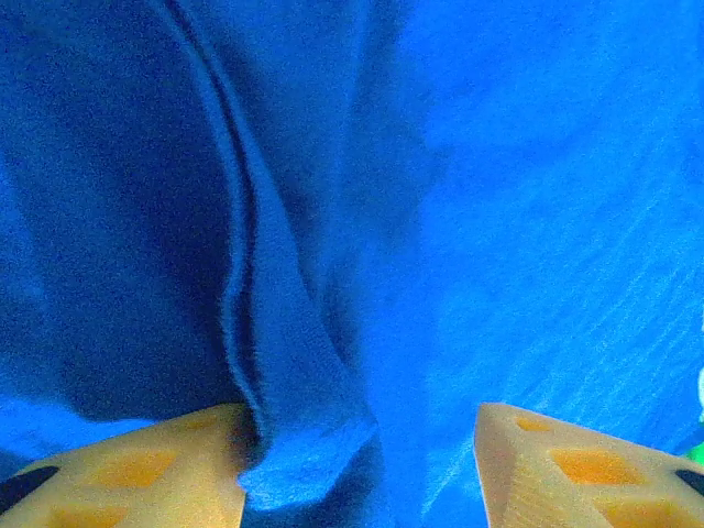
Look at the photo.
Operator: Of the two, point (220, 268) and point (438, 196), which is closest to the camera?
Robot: Of the two, point (220, 268) and point (438, 196), the one nearest the camera is point (220, 268).
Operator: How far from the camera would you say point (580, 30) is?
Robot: The depth of point (580, 30) is 11.9 cm.
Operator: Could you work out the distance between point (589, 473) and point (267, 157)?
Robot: A string stretched from point (589, 473) to point (267, 157) would measure 8.0 cm.
